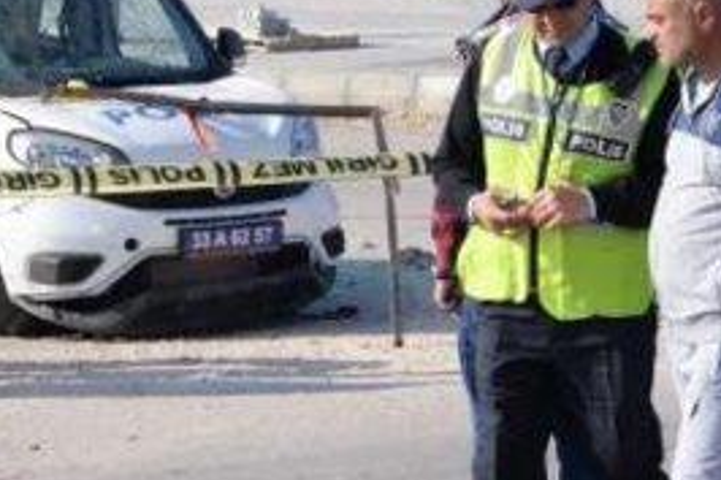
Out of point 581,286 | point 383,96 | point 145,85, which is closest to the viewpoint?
point 581,286

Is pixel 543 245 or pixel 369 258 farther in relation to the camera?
pixel 369 258

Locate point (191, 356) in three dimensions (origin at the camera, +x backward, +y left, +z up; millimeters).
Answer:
(-14106, 694, -478)

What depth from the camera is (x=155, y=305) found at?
14.3m

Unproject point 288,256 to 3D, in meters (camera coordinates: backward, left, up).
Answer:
(-14.65, 0.31, -0.07)

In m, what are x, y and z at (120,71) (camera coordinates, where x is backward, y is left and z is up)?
(-15.24, 1.06, 0.75)

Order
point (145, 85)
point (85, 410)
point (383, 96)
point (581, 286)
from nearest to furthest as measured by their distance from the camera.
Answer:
point (581, 286) → point (85, 410) → point (145, 85) → point (383, 96)

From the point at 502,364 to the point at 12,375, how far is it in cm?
535

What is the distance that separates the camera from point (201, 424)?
40.7ft

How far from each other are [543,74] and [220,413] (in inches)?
173

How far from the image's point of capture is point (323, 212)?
48.5 ft

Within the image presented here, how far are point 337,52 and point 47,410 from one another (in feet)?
51.3

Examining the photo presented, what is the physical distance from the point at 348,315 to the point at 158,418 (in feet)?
9.52

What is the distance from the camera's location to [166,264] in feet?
46.9

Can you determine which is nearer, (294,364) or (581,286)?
(581,286)

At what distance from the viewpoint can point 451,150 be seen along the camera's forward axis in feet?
28.7

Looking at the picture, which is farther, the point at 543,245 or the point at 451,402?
the point at 451,402

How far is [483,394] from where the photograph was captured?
28.2 feet

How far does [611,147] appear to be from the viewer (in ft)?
27.7

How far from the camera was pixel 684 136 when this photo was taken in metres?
8.02

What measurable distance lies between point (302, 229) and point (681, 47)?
6.76 metres

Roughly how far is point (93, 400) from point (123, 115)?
6.55 ft

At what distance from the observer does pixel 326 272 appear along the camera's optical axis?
14836 mm
